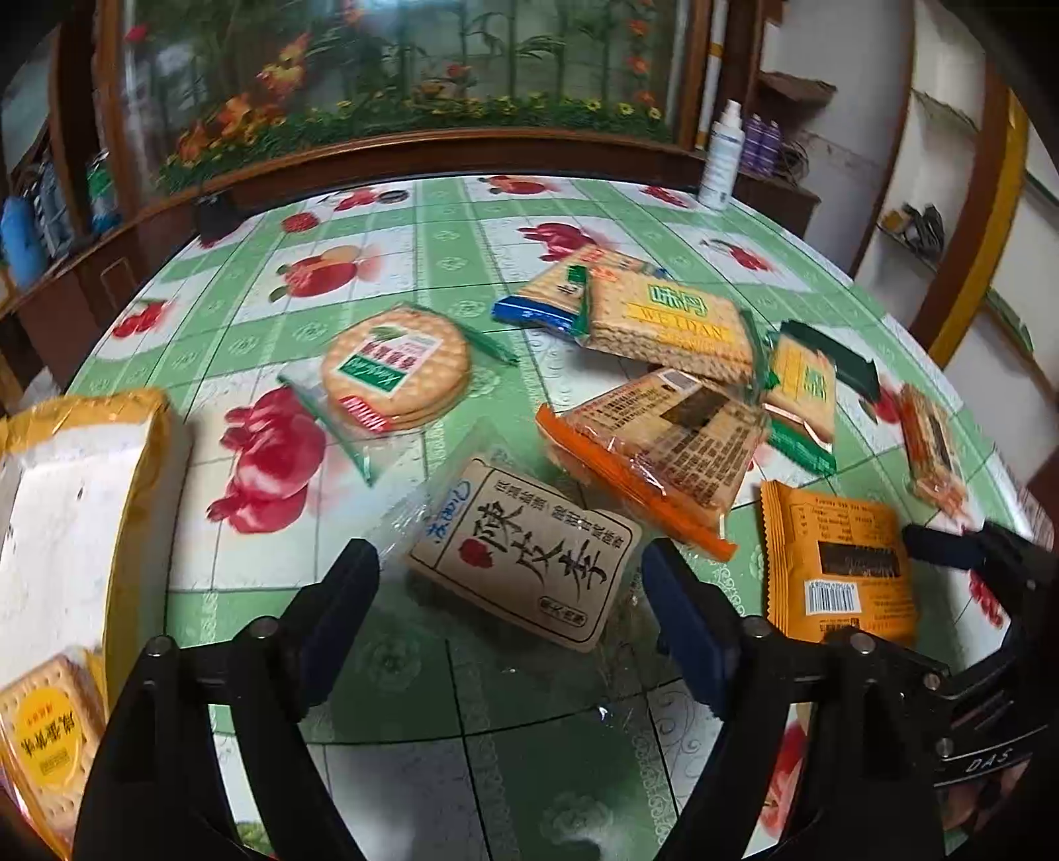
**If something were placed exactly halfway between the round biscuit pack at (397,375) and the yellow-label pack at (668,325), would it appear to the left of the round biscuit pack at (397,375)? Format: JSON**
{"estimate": "no"}

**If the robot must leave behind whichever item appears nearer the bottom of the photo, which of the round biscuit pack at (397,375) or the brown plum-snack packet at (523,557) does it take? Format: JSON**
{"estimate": "the round biscuit pack"}

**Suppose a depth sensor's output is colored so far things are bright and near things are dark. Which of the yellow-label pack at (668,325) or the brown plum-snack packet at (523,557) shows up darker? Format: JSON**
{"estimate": "the brown plum-snack packet"}

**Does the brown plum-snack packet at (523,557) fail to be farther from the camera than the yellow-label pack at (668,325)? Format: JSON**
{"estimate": "yes"}

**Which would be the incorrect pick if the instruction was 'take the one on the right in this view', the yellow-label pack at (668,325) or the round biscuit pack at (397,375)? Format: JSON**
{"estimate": "the round biscuit pack"}

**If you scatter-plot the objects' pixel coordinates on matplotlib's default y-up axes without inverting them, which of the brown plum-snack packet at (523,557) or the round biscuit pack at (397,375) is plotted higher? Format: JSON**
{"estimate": "the brown plum-snack packet"}

